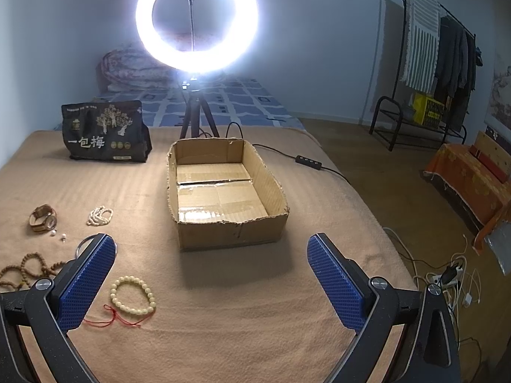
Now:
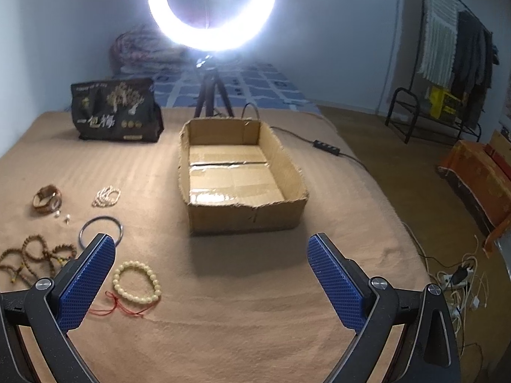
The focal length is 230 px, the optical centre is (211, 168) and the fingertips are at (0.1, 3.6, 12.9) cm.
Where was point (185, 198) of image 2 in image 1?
[174, 216]
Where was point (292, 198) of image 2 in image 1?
[274, 213]
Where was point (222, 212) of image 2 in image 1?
[209, 229]
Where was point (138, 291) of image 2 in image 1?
[134, 303]
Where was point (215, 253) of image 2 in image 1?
[204, 267]
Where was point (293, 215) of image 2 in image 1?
[275, 229]
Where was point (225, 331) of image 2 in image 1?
[216, 337]
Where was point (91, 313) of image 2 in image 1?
[91, 324]
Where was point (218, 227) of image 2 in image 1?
[205, 243]
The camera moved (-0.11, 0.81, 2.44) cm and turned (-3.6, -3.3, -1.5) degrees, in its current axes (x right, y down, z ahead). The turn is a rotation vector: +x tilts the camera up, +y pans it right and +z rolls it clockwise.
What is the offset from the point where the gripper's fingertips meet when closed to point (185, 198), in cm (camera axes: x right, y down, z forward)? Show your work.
Match in image 1: (174, 216)
Lens distortion: small
With the camera's turn undone = (174, 216) rotated by (3.6, 3.3, 1.5) degrees = (187, 200)
Shift in x = 187 − 185 = 2 px, too small to triangulate
Depth by eye ≈ 28.2 cm
Right of the camera = (x − centre x) × depth / focal length = (185 − 211) × 28.2 / 230 = -3.2 cm
Down from the camera = (y − centre y) × depth / focal length = (198 − 168) × 28.2 / 230 = 3.7 cm
Offset = (right, down, depth) − fingertips = (-3.2, 3.7, 28.2) − (0.1, 3.6, 12.9) = (-3.3, 0.1, 15.3) cm
Would closing now pinch that exact spot? no
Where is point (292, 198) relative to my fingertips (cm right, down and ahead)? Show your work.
Match in image 1: (274, 213)
Lens distortion: small
With the camera's turn undone = (274, 213) rotated by (3.6, 3.3, 1.5) degrees = (287, 201)
Shift in x = 287 − 292 = -5 px, too small to triangulate
Depth by eye ≈ 33.8 cm
Right of the camera ≈ 12.5 cm
Down from the camera ≈ 4.6 cm
Offset = (right, down, depth) − fingertips = (12.5, 4.6, 33.8) − (0.1, 3.6, 12.9) = (12.4, 1.0, 20.9) cm
Would closing now pinch that exact spot? no
